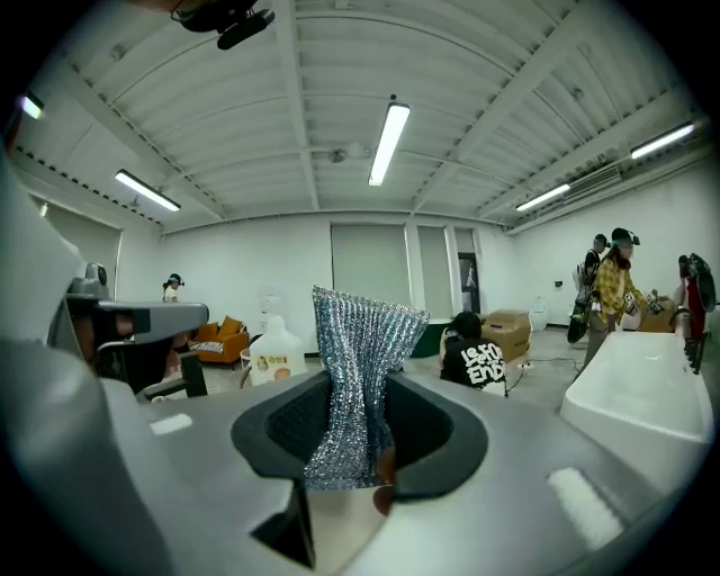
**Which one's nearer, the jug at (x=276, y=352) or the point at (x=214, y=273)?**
The jug at (x=276, y=352).

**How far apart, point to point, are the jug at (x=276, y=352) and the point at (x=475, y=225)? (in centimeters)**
Roughly 460.8 cm.

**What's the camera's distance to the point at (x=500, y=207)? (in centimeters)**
Roughly 265.4 cm.

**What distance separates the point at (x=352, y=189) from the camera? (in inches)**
Roughly 102.4 in.

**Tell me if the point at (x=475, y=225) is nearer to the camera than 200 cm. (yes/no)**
No.

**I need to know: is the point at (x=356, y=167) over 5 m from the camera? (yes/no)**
No.

